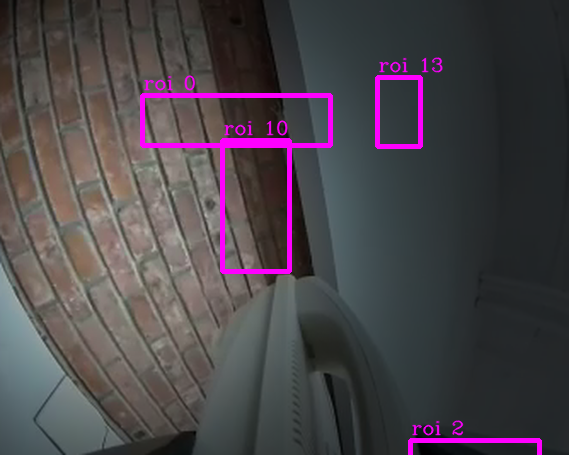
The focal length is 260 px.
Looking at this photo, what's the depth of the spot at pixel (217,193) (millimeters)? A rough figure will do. 635 mm
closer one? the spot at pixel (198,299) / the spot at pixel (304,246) the spot at pixel (198,299)
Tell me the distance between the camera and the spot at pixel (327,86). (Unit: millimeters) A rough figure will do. 622 mm
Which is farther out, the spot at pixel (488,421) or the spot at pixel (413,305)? the spot at pixel (488,421)
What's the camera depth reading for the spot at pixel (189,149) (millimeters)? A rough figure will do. 595 mm
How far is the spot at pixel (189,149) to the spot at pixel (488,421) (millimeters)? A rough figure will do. 3403 mm
